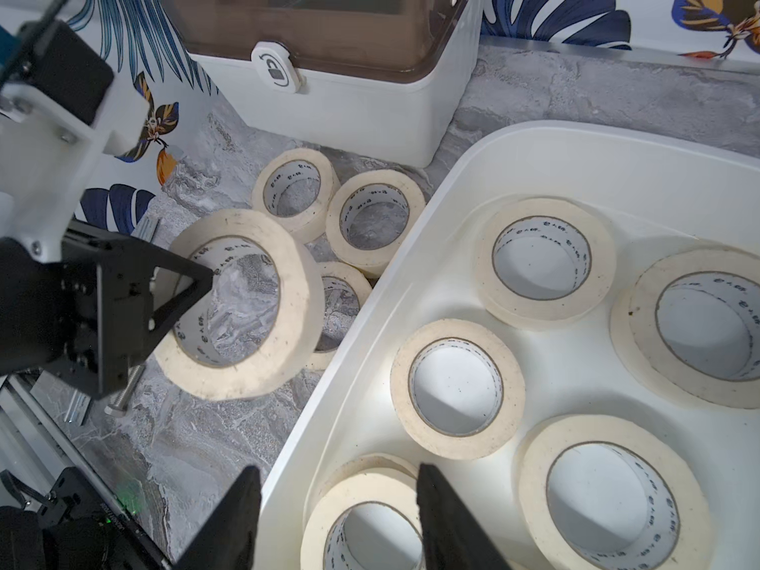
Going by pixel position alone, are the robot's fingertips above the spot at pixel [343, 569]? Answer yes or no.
Yes.

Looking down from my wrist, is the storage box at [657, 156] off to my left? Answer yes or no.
No.

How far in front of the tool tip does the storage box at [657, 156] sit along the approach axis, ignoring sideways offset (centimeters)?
22.9

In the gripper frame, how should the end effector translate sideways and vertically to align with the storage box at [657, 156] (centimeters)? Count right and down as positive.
25.3, -5.9

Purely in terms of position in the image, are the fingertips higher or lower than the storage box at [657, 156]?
Lower.

